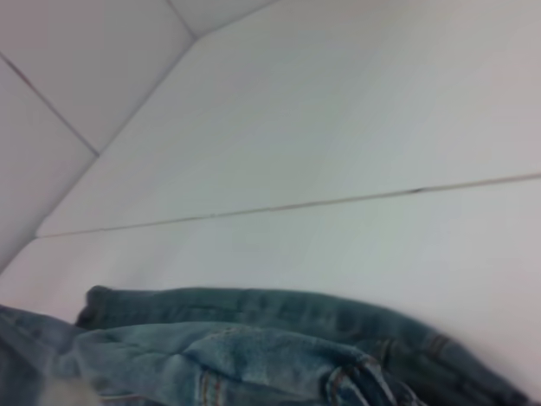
Query: Which lies at a shorter distance from the camera: pixel (x=454, y=338) or pixel (x=260, y=223)?
Result: Pixel (x=454, y=338) is closest.
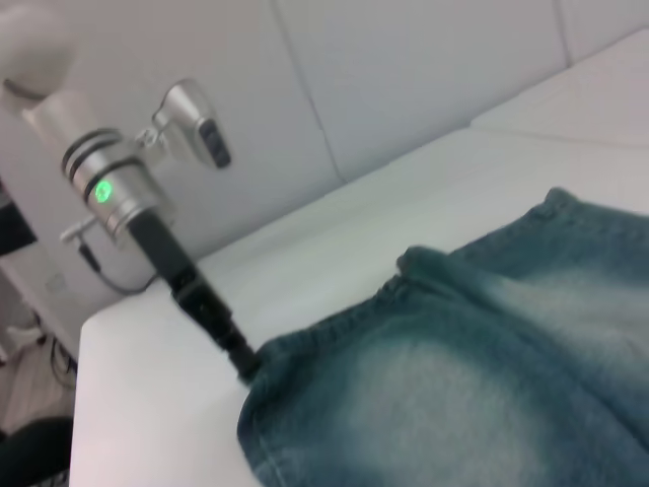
Query: Which lies at a shorter distance from the camera: pixel (x=520, y=208) or pixel (x=227, y=256)?
Result: Pixel (x=520, y=208) is closest.
